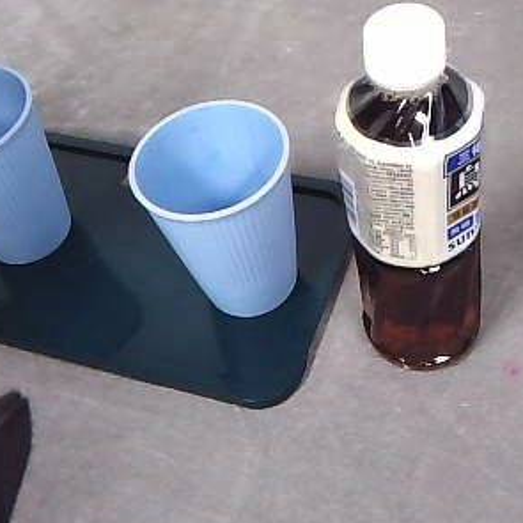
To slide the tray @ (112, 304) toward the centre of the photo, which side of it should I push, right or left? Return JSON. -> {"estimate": "left"}
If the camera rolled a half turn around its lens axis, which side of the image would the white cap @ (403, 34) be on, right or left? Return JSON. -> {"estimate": "left"}
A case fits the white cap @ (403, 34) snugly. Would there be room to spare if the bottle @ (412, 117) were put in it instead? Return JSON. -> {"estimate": "no"}
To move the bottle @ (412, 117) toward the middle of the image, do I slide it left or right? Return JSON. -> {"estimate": "left"}
